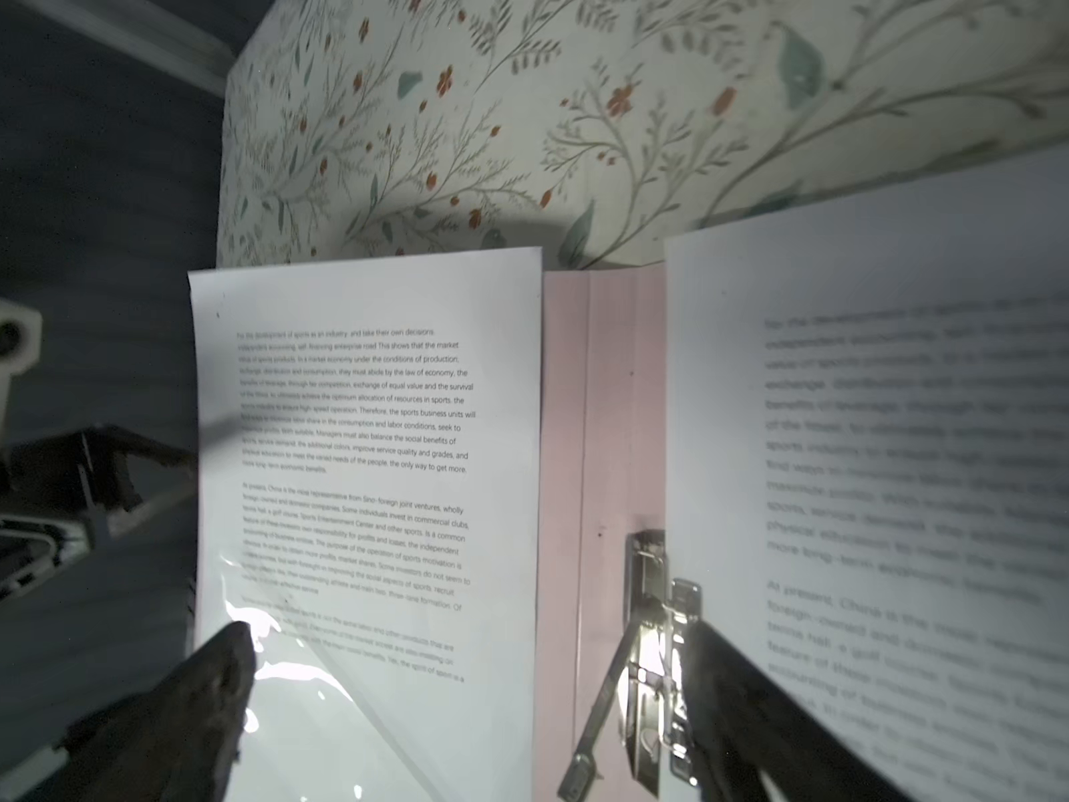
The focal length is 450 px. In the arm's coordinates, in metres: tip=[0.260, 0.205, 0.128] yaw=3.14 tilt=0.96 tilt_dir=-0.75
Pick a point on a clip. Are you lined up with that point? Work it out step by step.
Clip: at (649, 626)
Where the gripper would land if lowered straight down: (680, 556)
Gap right in the picture ≈ -0.015 m
Gap up in the picture ≈ -0.028 m
Picture right, in the arm's axes = (cos(yaw), sin(yaw)) = (cos(3.14), sin(3.14)) = (-1.000, 0.002)
Picture up, in the arm's axes = (-sin(yaw), cos(yaw)) = (-0.002, -1.000)
Move = gap right × picture right + gap up × picture up = -0.015 × (-1.000, 0.002) + (-0.028) × (-0.002, -1.000) = (0.015, 0.028) m
Goal = tip + move = (0.260, 0.205) + (0.015, 0.028) = (0.275, 0.233) m
Distance to move = √(0.015² + 0.028²) = 0.032 m
Lined up (within 0.02 m)? 0.032 ≥ 0.02, so no
